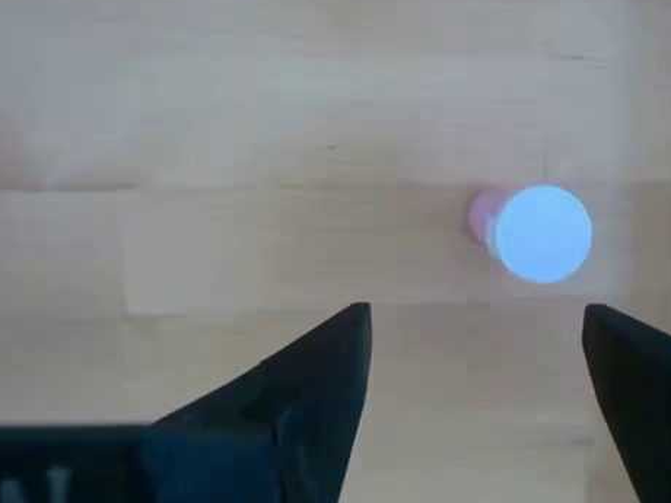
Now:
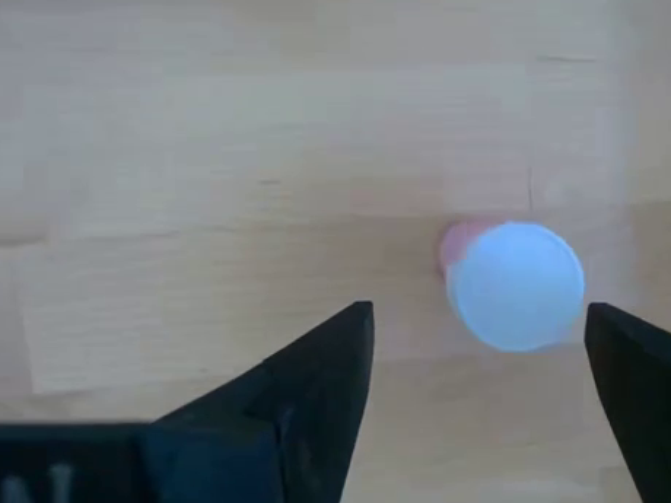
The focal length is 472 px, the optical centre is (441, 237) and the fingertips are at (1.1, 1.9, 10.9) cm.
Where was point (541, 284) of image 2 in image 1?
[560, 232]
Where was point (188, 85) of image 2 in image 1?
[263, 63]
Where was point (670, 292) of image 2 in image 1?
[657, 259]
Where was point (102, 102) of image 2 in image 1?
[190, 74]
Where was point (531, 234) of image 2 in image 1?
[556, 194]
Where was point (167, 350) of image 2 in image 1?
[238, 286]
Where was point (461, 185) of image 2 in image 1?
[485, 159]
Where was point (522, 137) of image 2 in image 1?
[540, 121]
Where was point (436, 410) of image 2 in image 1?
[452, 347]
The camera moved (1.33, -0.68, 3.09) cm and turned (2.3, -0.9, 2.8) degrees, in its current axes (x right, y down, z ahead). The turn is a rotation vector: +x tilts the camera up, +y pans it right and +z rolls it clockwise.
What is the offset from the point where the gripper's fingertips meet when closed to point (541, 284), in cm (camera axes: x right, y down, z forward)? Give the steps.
In image 1: (560, 232)
Lens distortion: small
With the camera's turn undone = (560, 232) rotated by (-2.3, 0.9, -2.8) degrees = (568, 245)
Shift in y = 245 - 284 = -39 px
Pixels from centre = 245 - 237 = 8 px
Depth = (focal length · move down - pixels from centre · move ahead) / shift = (472 · (-0.68) - 8 · 3.09) / (-39) = (-320.96 - 24.72) / (-39) = -345.68 / (-39) = 8.9 cm
Right of the camera = (x - centre x) · depth / focal length = (541 - 441) · 8.9 / 472 = 1.9 cm
Down from the camera = (y - centre y) · depth / focal length = (284 - 237) · 8.9 / 472 = 0.9 cm
From the fingertips = (right, down, depth) - fingertips = (1.9, 0.9, 8.9) - (1.1, 1.9, 10.9) = (0.8, -1.0, -2.0) cm
Between the fingers? maybe
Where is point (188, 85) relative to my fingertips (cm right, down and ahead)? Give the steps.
In image 1: (263, 63)
Lens distortion: small
With the camera's turn undone = (263, 63) rotated by (-2.3, 0.9, -2.8) degrees = (266, 94)
Shift in x = 266 - 188 = 78 px
Pixels from centre = 266 - 441 = -175 px
Depth = (focal length · move right - pixels from centre · move ahead) / shift = (472 · 1.33 - (-175) · 3.09) / 78 = (627.76 - (-540.75)) / 78 = 1168.51 / 78 = 15.0 cm
Right of the camera = (x - centre x) · depth / focal length = (188 - 441) · 15.0 / 472 = -8.0 cm
Down from the camera = (y - centre y) · depth / focal length = (85 - 237) · 15.0 / 472 = -4.8 cm
From the fingertips = (right, down, depth) - fingertips = (-8.0, -4.8, 15.0) - (1.1, 1.9, 10.9) = (-9.1, -6.7, 4.1) cm
Between the fingers? no
